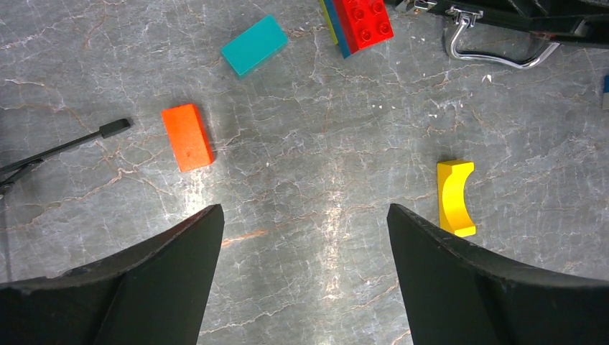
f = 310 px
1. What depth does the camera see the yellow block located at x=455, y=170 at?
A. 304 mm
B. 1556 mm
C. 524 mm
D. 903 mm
A.
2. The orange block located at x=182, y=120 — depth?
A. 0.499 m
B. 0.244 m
B.
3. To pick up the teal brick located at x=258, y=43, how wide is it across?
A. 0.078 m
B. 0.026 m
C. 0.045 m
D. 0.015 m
B.
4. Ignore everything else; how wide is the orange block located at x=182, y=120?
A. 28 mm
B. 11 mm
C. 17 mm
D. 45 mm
A.
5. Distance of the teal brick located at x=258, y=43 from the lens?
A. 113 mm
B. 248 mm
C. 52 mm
B.
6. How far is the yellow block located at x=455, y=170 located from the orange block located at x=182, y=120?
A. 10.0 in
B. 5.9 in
A.
